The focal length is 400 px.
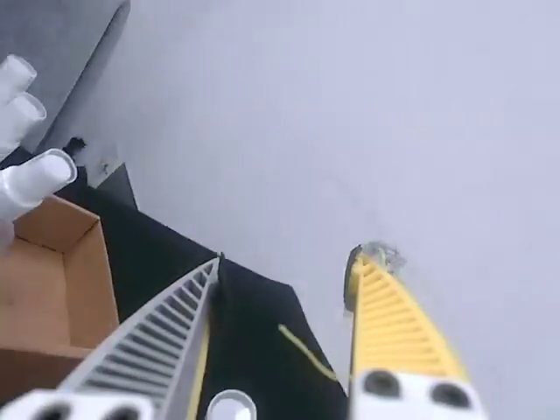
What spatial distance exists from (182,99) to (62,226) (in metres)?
1.091

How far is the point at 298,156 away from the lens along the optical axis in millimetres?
1048

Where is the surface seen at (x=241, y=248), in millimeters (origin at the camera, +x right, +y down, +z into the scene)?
(-78, 116, 1046)

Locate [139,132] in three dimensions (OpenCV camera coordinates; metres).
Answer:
(-0.478, -0.264, 1.455)

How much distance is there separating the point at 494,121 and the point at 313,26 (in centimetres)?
58.9

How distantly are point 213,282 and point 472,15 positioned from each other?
3.396 ft

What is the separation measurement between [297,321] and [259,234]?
328 mm

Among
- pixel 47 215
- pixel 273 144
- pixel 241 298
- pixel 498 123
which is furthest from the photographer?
pixel 273 144

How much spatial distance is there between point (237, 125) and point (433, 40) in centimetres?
57.0

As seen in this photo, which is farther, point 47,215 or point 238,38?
point 238,38

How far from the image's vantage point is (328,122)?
103.1 centimetres

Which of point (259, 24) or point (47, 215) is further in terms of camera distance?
point (259, 24)

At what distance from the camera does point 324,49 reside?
1.112m

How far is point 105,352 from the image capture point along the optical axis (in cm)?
8.3

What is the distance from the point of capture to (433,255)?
2.583ft

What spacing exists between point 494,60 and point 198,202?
2.721ft

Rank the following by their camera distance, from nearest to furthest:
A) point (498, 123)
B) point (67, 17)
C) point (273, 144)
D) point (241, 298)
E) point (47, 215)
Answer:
point (47, 215) → point (67, 17) → point (241, 298) → point (498, 123) → point (273, 144)

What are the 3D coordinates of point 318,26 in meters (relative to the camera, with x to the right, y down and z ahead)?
(0.139, -0.511, 1.145)

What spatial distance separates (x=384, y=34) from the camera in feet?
3.351

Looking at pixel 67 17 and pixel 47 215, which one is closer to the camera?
pixel 47 215

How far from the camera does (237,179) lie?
3.732 feet

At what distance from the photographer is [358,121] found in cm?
98.3

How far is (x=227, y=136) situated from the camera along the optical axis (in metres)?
1.211
